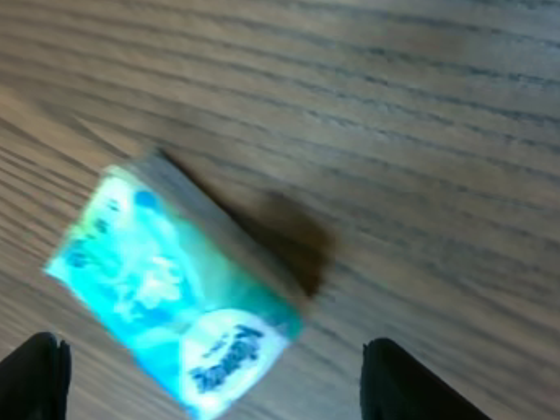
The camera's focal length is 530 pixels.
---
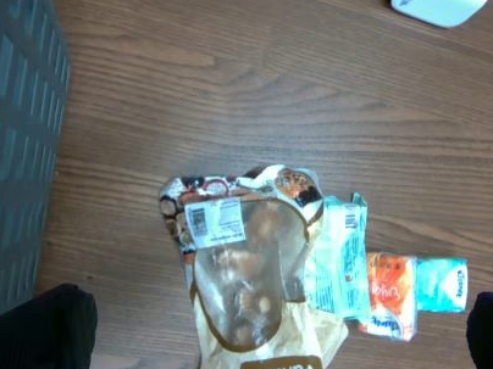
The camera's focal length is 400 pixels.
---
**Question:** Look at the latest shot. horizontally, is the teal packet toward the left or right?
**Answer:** right

